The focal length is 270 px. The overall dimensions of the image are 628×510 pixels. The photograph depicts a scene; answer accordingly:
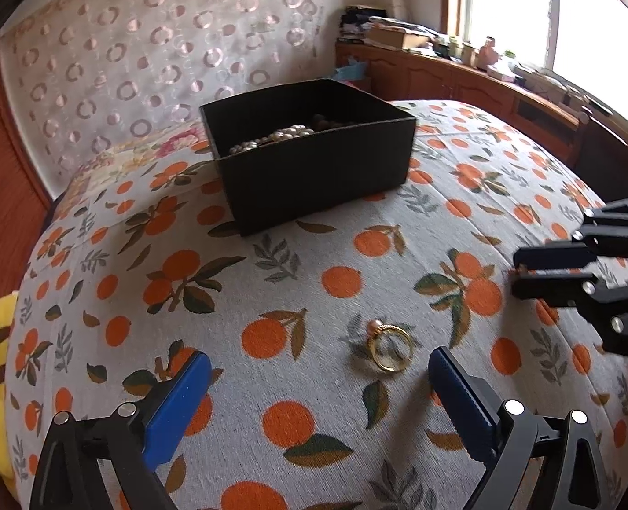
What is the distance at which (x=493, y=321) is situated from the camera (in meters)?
0.119

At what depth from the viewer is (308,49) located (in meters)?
1.655

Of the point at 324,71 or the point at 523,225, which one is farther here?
the point at 324,71

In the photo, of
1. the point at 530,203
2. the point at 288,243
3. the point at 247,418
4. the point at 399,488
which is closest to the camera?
the point at 399,488

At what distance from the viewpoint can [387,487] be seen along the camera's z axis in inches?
2.93

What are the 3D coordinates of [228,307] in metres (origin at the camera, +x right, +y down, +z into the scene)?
(-0.044, 0.027, 0.134)

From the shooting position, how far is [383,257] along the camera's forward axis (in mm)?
150

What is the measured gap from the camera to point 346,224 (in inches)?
6.64

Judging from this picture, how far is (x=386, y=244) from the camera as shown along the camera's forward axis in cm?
15.6

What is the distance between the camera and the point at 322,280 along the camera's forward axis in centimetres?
14.2

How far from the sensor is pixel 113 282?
0.150m

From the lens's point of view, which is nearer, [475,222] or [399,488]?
[399,488]

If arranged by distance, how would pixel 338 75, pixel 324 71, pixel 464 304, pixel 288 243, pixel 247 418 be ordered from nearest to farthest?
pixel 247 418 < pixel 464 304 < pixel 288 243 < pixel 338 75 < pixel 324 71

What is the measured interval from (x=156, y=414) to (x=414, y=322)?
11.7cm

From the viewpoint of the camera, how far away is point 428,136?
0.257m

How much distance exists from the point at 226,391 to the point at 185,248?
9.9 centimetres

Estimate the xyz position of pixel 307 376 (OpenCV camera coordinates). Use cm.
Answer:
(-0.3, 5.3, 10.9)

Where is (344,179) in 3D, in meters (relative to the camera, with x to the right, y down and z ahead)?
(0.019, -0.048, 0.165)

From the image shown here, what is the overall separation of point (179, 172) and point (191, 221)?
0.087 m

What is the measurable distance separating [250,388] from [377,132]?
0.153m

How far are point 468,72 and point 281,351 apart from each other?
5.039 feet

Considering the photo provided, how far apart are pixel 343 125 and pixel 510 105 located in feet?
4.178

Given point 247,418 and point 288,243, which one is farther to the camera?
point 288,243
